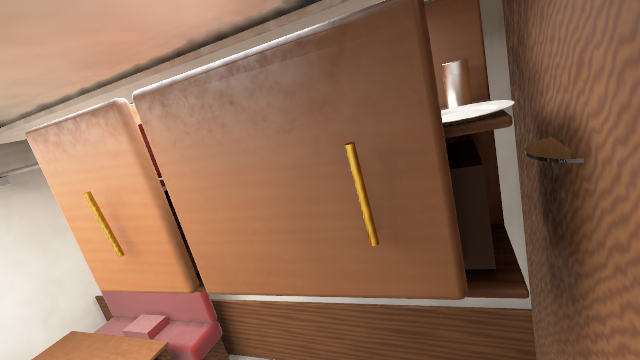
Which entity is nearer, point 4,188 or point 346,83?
point 346,83

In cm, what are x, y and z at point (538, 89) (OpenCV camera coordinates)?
(69.2, -28.7, 100.2)

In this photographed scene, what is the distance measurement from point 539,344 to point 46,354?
147.66 inches

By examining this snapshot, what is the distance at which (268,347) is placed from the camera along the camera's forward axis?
298.0cm

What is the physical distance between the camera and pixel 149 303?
3086mm

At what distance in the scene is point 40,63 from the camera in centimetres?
130.8

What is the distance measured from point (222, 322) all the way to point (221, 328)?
8.6cm

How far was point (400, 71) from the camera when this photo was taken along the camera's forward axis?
0.697m

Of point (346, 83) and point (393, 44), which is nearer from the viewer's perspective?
point (393, 44)

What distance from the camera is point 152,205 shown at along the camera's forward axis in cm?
112.3

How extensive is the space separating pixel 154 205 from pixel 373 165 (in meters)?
0.805

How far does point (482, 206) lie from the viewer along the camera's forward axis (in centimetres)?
88.2

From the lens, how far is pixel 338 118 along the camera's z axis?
78.0cm

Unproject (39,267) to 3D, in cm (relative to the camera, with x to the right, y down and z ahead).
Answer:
(-297.5, 92.8, 335.5)

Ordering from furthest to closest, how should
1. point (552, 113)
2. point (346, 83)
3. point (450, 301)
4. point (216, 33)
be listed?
1. point (450, 301)
2. point (216, 33)
3. point (552, 113)
4. point (346, 83)

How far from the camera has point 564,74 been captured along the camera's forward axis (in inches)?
30.01

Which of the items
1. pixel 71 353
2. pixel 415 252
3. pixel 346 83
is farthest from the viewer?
pixel 71 353

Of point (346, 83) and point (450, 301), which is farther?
point (450, 301)

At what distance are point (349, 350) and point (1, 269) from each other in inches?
134.82

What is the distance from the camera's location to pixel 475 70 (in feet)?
3.559

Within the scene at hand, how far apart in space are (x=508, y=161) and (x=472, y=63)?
1038 millimetres

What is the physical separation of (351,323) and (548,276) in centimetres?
164.1

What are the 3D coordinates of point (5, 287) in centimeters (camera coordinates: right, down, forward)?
(-307.5, 105.1, 309.2)
